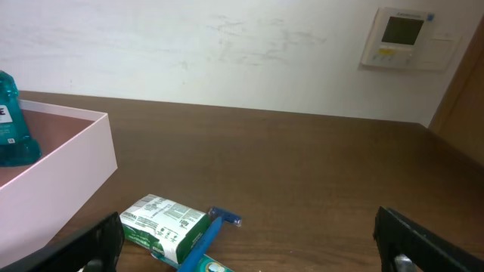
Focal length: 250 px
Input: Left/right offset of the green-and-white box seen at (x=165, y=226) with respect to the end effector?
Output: Left: 76 millimeters
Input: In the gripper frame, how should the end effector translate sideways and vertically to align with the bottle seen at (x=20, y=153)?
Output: Left: 309 millimeters / down: 94 millimeters
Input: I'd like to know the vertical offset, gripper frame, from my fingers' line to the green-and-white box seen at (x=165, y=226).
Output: Down: 116 millimeters
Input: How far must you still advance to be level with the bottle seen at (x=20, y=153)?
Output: Approximately 225 millimeters
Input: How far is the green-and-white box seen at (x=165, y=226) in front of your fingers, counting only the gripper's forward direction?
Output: Approximately 115 millimeters
